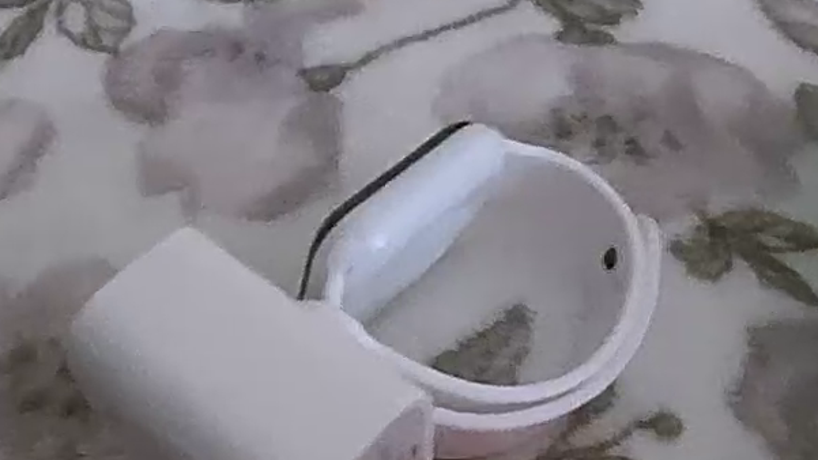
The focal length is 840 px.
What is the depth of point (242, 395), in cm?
9.5
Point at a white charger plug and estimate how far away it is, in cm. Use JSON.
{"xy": [242, 398], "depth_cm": 9.5}
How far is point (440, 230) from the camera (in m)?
0.133
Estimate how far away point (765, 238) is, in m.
0.159
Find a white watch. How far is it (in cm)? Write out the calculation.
Location: (379, 244)
Edge pixels: (396, 164), (595, 397)
Apparent size = √((595 - 396)² + (397 - 164)²) = 306 px
Actual size ≈ 4.6 cm
Distance = focal length × actual size / apparent size = 840 × 4.6 / 306 = 12.6 cm
